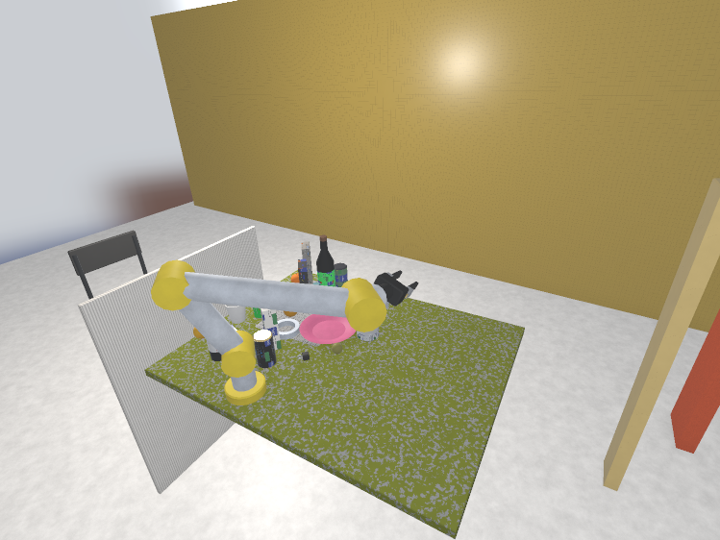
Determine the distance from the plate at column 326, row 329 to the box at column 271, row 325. 0.24 metres
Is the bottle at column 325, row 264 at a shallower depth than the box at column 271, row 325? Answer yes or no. No
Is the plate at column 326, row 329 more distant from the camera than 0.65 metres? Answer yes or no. Yes
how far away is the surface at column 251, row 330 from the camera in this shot 1.55 metres
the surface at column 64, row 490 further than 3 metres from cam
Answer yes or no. No
